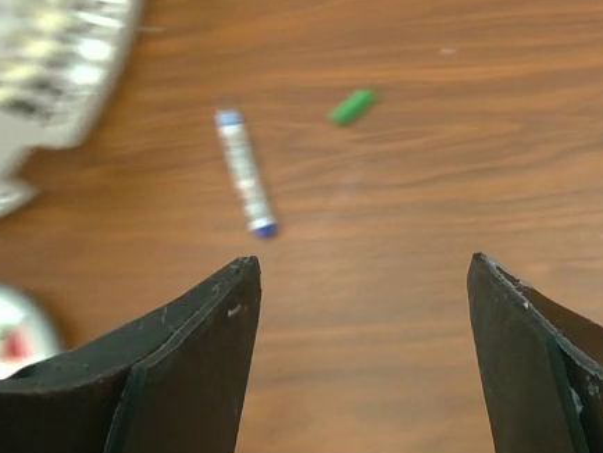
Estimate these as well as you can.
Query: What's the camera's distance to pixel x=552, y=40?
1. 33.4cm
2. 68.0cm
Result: 1.
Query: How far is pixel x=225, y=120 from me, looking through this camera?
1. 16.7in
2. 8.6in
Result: 1.
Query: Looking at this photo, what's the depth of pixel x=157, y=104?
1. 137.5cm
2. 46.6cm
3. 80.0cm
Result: 2.
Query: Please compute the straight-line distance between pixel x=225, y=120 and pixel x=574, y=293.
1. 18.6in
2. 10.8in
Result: 2.
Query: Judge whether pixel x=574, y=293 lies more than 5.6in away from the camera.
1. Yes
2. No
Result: 1.
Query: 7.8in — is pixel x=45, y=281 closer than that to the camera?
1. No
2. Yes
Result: 1.
